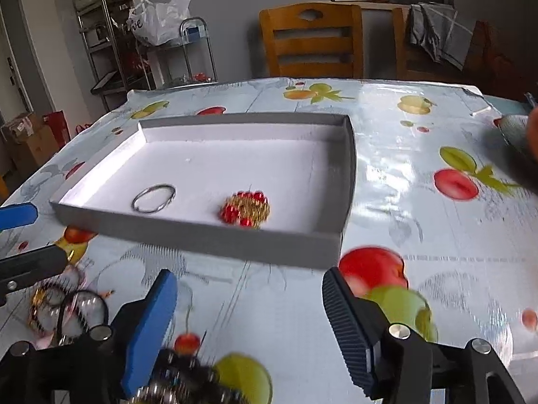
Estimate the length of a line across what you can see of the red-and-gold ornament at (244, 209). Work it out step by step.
True span ~ 4.1 cm
Edges: (220, 209), (269, 209)
Span in pixels = 269 - 220 = 49 px
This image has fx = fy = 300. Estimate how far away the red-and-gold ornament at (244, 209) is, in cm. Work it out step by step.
Distance = focal length * true span / span in pixels = 300 * 4.1 / 49 = 25.1 cm
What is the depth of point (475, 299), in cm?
14.9
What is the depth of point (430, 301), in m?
0.160
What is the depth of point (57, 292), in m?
0.214
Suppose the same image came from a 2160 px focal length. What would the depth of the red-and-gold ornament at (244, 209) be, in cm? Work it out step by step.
Distance = focal length * true span / span in pixels = 2160 * 4.1 / 49 = 180.7 cm
